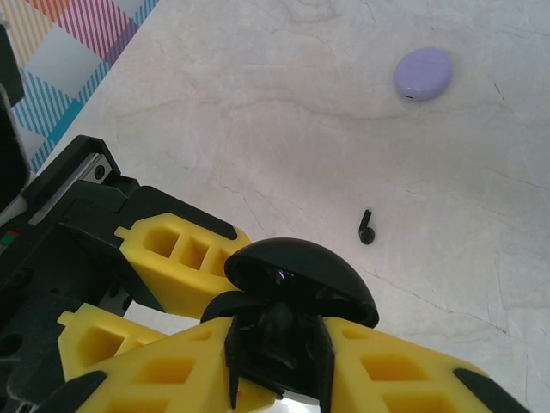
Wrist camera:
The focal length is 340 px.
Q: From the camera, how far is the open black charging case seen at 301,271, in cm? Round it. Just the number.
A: 9
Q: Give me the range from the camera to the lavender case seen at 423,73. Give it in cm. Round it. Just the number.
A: 31
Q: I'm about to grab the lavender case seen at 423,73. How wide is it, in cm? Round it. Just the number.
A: 5
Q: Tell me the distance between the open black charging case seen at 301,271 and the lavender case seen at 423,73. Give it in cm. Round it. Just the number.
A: 29
